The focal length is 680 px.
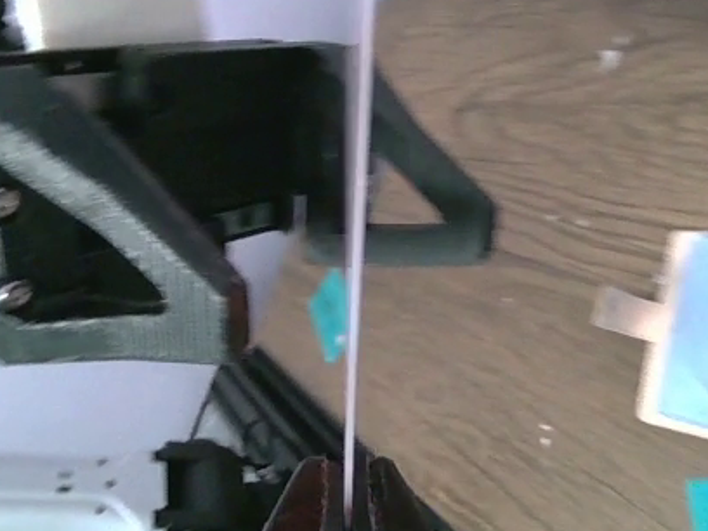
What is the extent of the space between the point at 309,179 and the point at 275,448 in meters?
0.512

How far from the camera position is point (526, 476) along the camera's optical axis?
414 mm

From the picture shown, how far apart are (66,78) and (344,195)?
0.259 ft

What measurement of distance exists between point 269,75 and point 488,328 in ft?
1.064

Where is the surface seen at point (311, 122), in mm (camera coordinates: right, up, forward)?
(-12, 41, 192)

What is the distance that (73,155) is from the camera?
12.3 cm

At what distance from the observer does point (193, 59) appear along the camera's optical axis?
169mm

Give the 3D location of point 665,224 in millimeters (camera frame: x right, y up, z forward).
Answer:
(175, 23, 384)

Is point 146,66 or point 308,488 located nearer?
point 308,488

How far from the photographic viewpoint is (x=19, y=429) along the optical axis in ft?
2.393

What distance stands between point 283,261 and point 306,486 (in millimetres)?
688

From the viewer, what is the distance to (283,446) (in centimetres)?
65.3

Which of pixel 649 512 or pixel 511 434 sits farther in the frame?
pixel 511 434

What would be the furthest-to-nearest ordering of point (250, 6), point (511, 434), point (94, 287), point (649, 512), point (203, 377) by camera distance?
point (203, 377) > point (250, 6) > point (511, 434) > point (649, 512) > point (94, 287)

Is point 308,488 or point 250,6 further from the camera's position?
point 250,6

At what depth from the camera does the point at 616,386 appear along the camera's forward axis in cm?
38.1

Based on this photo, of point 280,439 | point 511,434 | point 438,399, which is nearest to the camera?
point 511,434

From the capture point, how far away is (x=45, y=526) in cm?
42.5

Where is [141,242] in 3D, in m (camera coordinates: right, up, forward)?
(-0.038, 0.004, 0.119)

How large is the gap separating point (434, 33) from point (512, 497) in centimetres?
42.3

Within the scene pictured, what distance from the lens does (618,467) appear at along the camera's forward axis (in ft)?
1.205

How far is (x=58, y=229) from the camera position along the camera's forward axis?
0.143m

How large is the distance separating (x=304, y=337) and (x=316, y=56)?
20.08 inches
